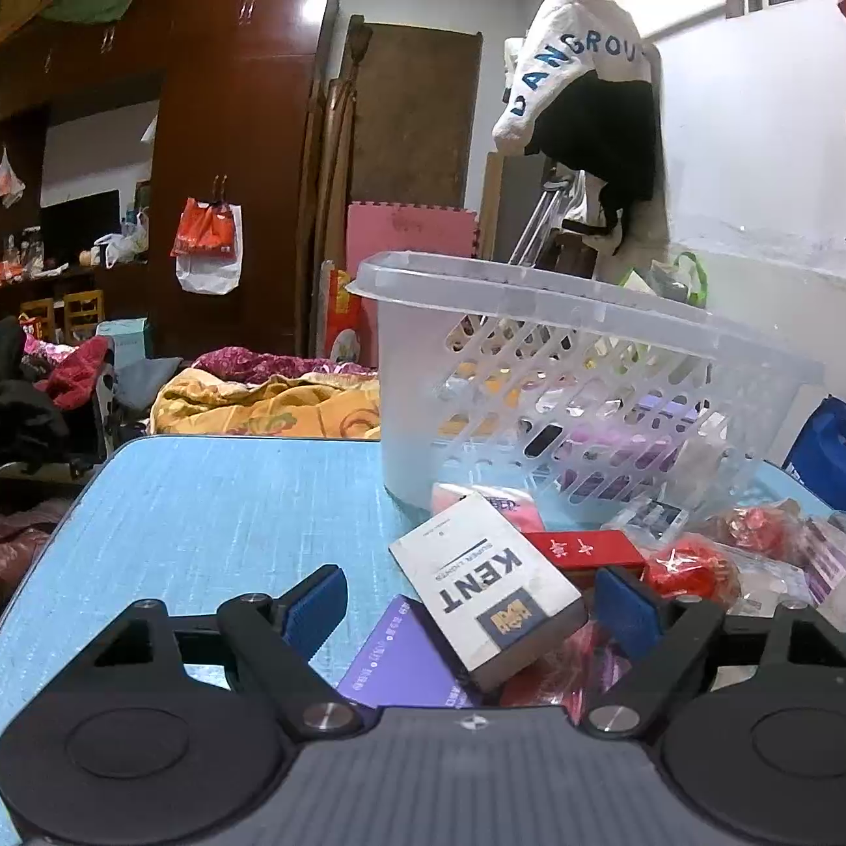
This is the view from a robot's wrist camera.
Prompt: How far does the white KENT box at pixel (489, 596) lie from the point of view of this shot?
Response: ~13.2 cm

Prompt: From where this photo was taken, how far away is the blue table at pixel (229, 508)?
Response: ~23.8 cm

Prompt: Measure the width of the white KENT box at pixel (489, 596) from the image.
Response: ~3.6 cm

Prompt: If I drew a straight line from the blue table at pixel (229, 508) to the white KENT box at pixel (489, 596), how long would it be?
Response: ~17.2 cm

